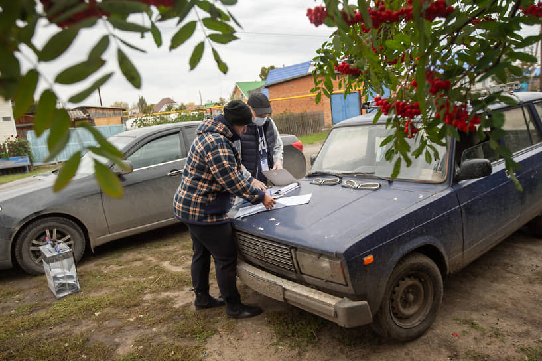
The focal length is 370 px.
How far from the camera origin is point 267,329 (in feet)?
10.6

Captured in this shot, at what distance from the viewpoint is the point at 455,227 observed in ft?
10.1

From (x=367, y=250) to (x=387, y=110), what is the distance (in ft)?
3.21

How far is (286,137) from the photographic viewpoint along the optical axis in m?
6.84

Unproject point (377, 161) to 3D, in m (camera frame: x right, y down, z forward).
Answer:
(1.07, -0.19, 3.70)

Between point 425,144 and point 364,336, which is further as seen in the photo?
point 364,336

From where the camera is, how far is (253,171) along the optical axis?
430 centimetres

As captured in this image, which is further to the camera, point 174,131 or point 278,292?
point 174,131

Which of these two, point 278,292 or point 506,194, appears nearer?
point 278,292

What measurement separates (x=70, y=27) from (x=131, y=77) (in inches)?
8.3

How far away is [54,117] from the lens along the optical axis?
874 millimetres

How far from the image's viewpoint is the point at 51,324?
358 centimetres

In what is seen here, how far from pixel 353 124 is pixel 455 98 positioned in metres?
2.60

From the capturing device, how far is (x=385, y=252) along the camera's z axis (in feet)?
8.50

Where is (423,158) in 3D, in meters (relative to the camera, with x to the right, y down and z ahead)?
(1.42, -0.21, 3.43)

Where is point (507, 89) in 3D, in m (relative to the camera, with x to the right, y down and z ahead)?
(1.51, -0.58, 2.35)

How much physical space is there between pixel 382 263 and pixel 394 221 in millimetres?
322

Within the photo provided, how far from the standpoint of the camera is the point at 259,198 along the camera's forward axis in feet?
10.6

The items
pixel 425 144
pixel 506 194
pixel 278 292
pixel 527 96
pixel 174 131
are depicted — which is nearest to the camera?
pixel 425 144

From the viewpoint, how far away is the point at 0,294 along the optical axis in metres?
4.33

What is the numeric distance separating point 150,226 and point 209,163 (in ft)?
9.06

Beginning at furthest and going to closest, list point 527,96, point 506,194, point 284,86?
point 284,86
point 527,96
point 506,194

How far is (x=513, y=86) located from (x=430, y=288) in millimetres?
1887
